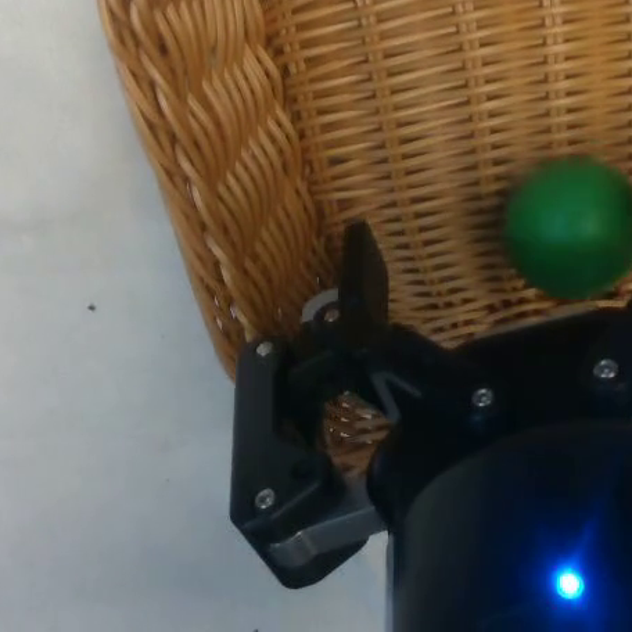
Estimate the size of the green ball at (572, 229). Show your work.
True span ≈ 4.3 cm
Edges: (525, 277), (625, 177)
Span in pixels = √((625 - 525)² + (277 - 177)²) = 141 px
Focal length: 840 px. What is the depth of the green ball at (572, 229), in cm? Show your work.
Distance = focal length · true span / span in pixels = 840 · 4.3 / 141 = 25.6 cm
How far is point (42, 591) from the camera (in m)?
0.396
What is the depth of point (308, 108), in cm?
27.0
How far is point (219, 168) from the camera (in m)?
0.241
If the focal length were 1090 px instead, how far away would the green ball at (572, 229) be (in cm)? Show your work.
Distance = focal length · true span / span in pixels = 1090 · 4.3 / 141 = 33.2 cm
